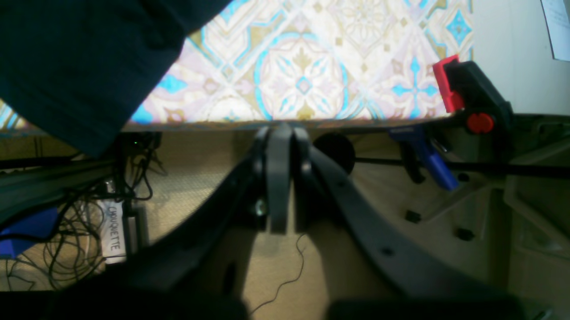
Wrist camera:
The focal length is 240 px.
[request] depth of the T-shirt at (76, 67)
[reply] Roughly 15.5 centimetres.
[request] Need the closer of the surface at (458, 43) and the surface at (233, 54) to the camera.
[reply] The surface at (233, 54), by the look of it.
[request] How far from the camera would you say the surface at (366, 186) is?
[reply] 118.8 centimetres.
